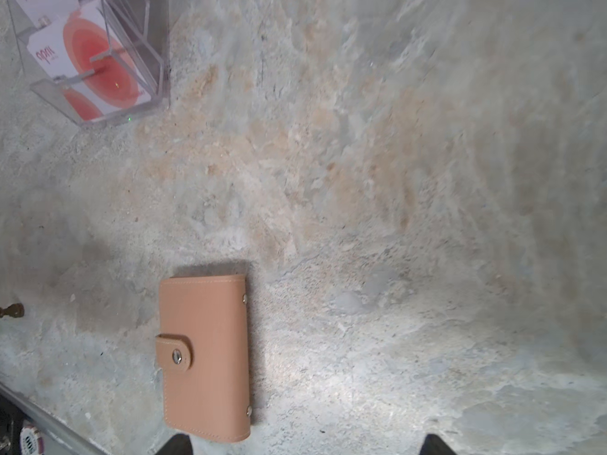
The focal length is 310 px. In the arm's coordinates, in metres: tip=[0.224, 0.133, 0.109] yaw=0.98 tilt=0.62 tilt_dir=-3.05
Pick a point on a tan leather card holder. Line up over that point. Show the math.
Tan leather card holder: pixel (204, 321)
Where the gripper would land: (372, 362)
Gap right in the picture ~ -0.115 m
Gap up in the picture ~ 0.018 m
Picture right, in the arm's axes = (cos(yaw), sin(yaw)) = (cos(0.98), sin(0.98)) = (0.557, 0.830)
Picture up, in the arm's axes = (-sin(yaw), cos(yaw)) = (-0.830, 0.557)
Move = gap right * picture right + gap up * picture up = -0.115 * (0.557, 0.830) + 0.018 * (-0.830, 0.557) = (-0.079, -0.085) m
New position = tip + move = (0.224, 0.133) + (-0.079, -0.085) = (0.145, 0.048) m
Distance to move = sqrt((-0.079)**2 + (-0.085)**2) = 0.116 m
Already lined up (within 0.02 m)? 0.116 >= 0.02, so no
